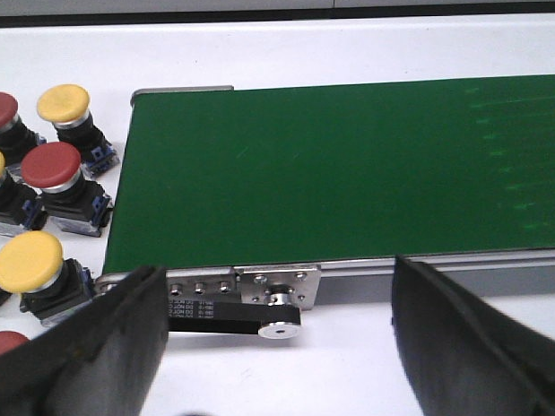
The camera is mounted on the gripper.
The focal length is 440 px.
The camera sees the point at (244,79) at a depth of forty-five centimetres.
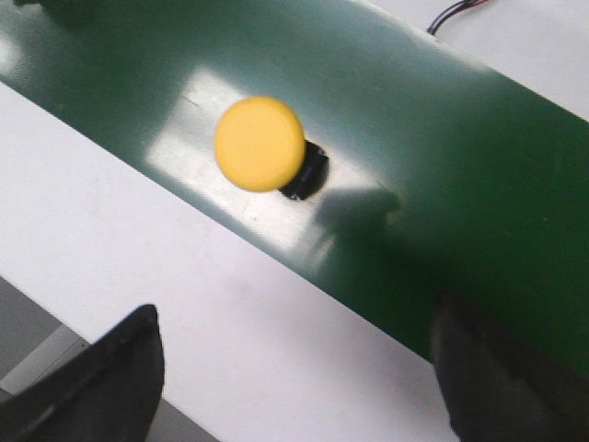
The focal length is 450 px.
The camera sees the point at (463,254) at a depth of twenty-three centimetres.
